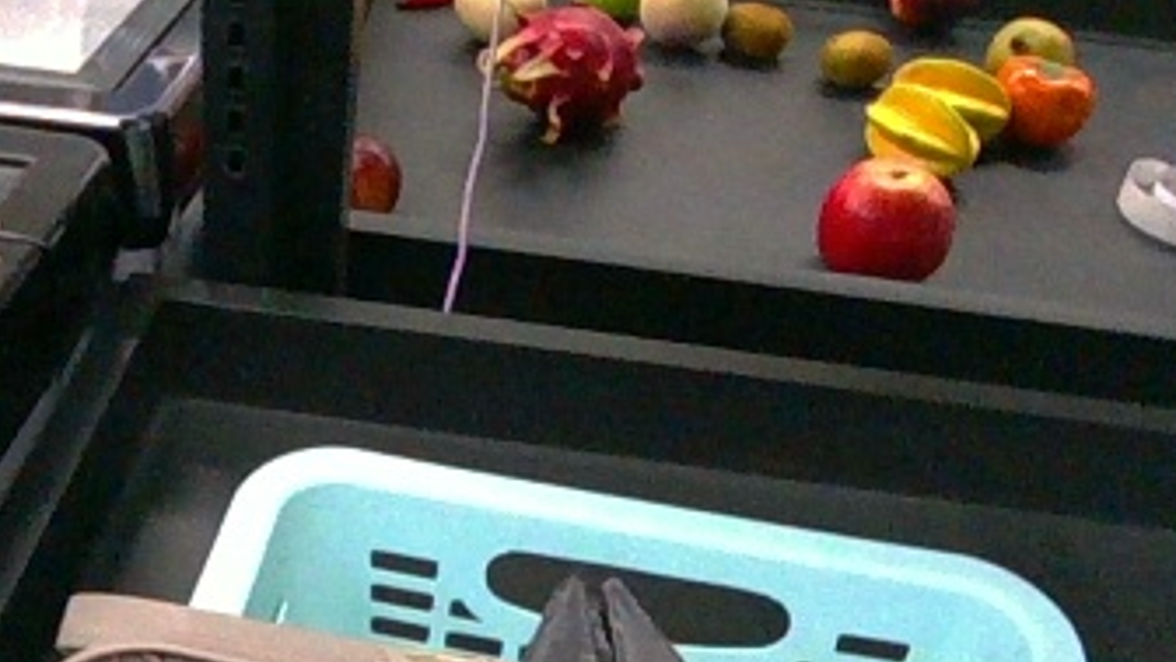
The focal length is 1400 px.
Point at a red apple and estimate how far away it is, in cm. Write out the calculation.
Position in the image: (883, 218)
Opposite edges: (822, 209), (954, 227)
Apparent size = sqrt((954 - 822)^2 + (227 - 209)^2) = 133 px
Actual size: about 9.2 cm
Depth = focal length * actual size / apparent size = 1400 * 9.2 / 133 = 96.8 cm
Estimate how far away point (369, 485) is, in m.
0.50
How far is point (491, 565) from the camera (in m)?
0.53
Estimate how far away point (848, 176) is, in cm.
101.4
